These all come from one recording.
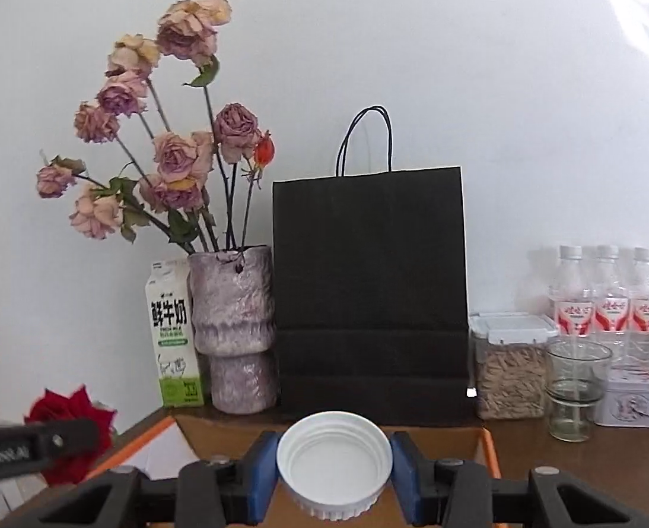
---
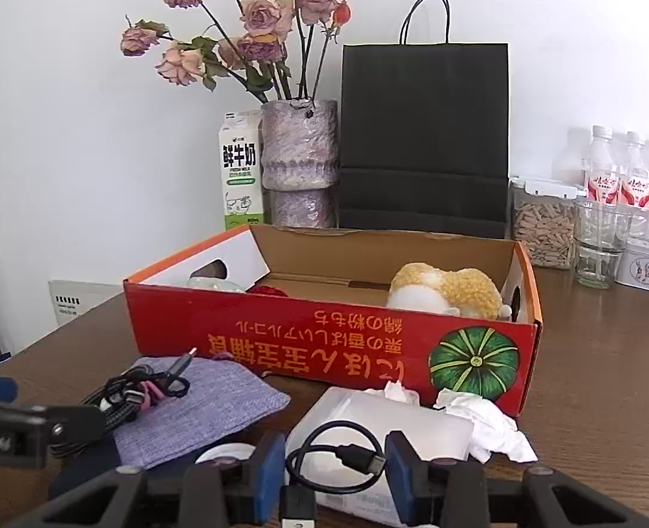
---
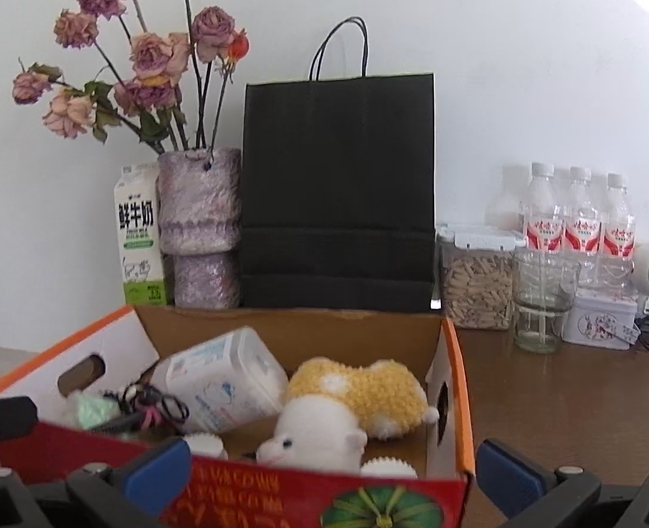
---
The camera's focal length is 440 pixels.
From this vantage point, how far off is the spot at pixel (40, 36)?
~72.3 cm
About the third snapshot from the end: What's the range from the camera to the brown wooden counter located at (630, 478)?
~33.4 cm
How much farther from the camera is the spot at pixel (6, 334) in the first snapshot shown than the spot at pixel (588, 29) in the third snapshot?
39.8 cm
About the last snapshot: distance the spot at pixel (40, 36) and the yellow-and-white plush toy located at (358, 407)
~99.0 cm
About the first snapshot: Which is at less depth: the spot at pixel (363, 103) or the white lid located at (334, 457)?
the white lid located at (334, 457)
